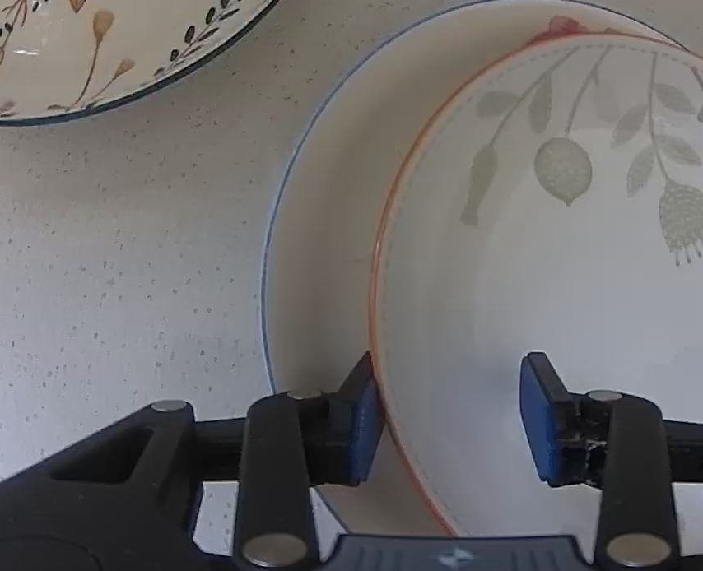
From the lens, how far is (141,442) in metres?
0.091

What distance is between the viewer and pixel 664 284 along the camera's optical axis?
189 mm

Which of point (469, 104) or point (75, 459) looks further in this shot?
point (469, 104)

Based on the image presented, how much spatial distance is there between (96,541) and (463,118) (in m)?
0.142

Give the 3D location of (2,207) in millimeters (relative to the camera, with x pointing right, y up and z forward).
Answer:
(-113, 21, 176)

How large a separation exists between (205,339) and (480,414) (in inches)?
3.27

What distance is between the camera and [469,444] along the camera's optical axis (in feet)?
0.551

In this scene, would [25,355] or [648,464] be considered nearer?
[648,464]

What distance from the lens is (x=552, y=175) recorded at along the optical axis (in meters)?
0.182

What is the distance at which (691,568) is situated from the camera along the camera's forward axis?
0.183 feet

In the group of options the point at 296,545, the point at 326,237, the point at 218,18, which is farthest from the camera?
the point at 218,18

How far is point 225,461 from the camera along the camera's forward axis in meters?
0.099

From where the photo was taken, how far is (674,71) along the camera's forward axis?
0.172 metres

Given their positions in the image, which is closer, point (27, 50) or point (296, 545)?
point (296, 545)

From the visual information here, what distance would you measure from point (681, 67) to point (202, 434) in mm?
177

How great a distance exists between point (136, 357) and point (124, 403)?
14 millimetres

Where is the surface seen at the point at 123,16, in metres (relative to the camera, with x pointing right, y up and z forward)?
(-0.080, 0.087, 0.184)

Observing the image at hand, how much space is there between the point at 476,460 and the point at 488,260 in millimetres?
58

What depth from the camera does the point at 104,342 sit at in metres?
0.177

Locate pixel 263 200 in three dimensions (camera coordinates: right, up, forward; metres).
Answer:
(-0.028, 0.026, 0.191)

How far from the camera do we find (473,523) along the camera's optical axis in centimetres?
15.7

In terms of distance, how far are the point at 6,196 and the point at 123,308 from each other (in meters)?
0.055

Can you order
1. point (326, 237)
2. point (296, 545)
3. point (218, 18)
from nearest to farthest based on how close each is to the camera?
point (296, 545) < point (326, 237) < point (218, 18)
